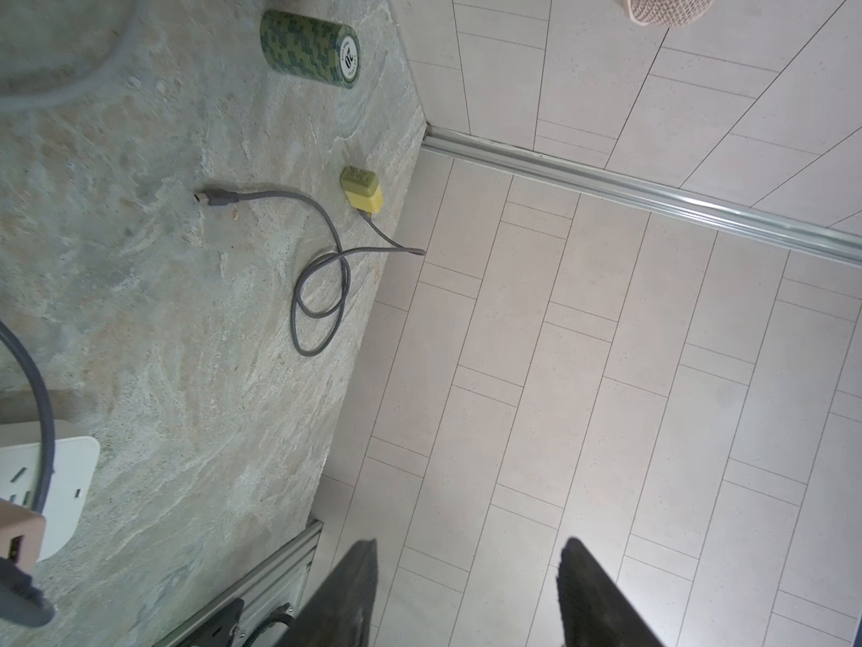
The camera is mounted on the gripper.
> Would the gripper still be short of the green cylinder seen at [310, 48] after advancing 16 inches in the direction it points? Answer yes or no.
No.
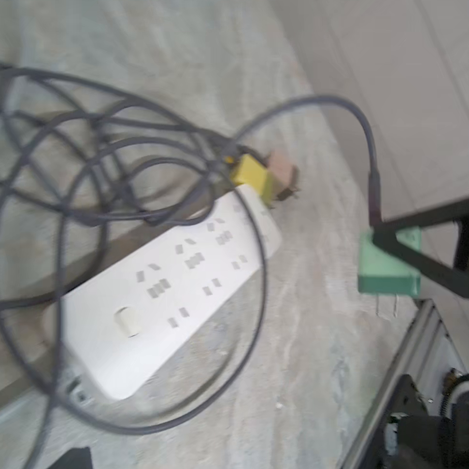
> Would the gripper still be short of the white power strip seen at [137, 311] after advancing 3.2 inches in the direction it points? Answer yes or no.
Yes.
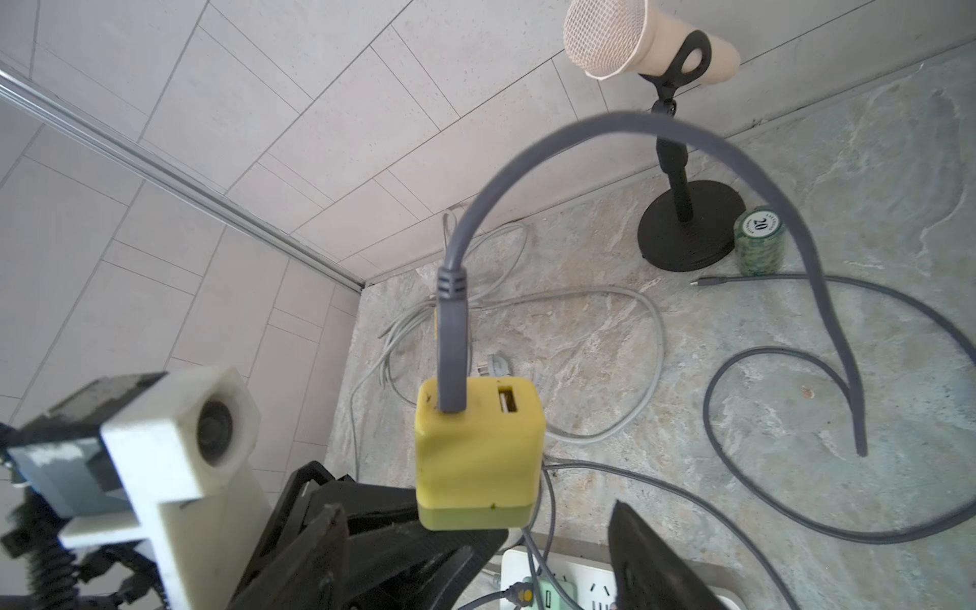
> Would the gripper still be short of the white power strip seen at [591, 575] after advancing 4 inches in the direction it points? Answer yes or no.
Yes.
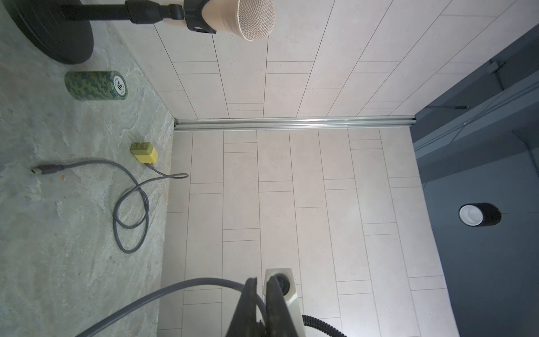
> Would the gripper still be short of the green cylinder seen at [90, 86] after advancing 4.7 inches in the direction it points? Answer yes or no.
Yes.
